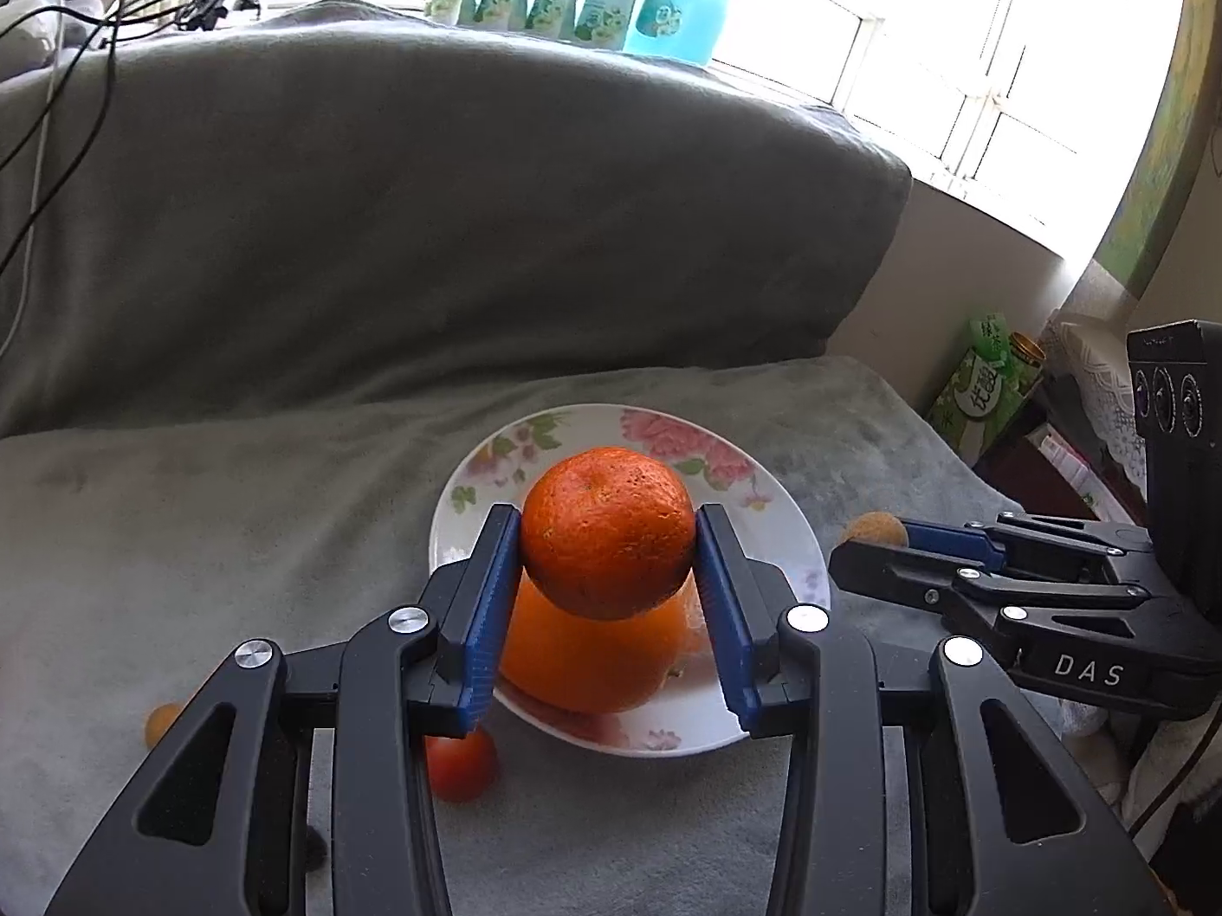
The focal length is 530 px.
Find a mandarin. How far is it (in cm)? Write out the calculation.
Position in the image: (611, 515)
Opposite edges: (520, 533), (695, 533)
Apparent span = 695 - 520 = 175 px
Physical span ≈ 3.7 cm
Depth = focal length * physical span / apparent span = 530 * 3.7 / 175 = 11.2 cm
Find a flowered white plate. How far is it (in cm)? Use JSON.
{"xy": [688, 718], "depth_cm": 16.8}
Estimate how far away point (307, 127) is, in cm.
19.7
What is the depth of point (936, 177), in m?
1.558
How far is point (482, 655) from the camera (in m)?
0.075
